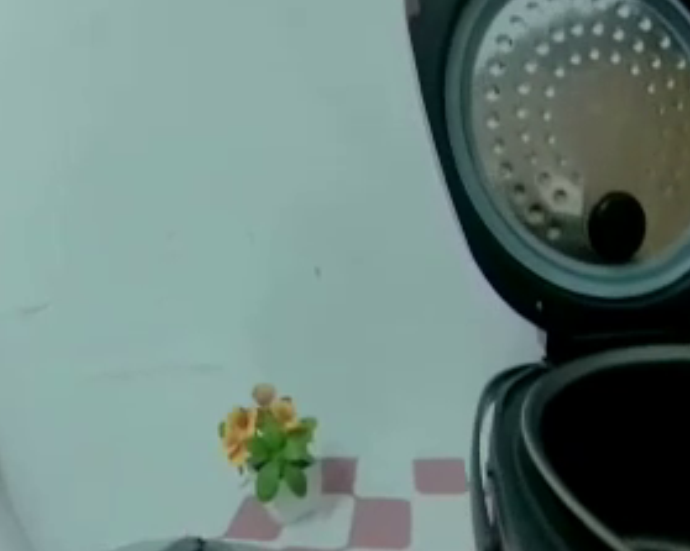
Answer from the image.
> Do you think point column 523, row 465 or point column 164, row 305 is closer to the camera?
Point column 523, row 465.
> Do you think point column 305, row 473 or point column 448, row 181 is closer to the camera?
Point column 448, row 181.
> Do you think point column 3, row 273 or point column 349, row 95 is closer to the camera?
Point column 349, row 95.
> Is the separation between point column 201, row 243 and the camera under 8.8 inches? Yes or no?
No.
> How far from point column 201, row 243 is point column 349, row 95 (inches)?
10.4 inches.
